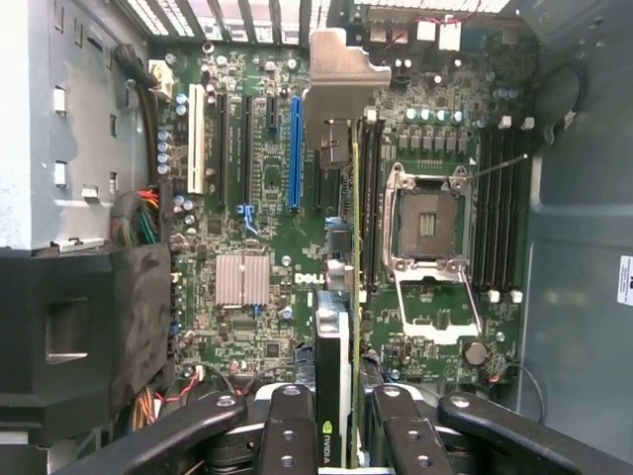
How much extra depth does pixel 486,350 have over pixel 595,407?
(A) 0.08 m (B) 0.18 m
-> (A)
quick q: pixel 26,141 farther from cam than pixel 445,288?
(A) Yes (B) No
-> (B)
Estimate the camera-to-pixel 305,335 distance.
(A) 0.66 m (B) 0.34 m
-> (B)
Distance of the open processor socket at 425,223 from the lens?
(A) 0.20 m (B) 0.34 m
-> (B)
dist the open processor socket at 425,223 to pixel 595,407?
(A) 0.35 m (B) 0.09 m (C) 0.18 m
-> (C)
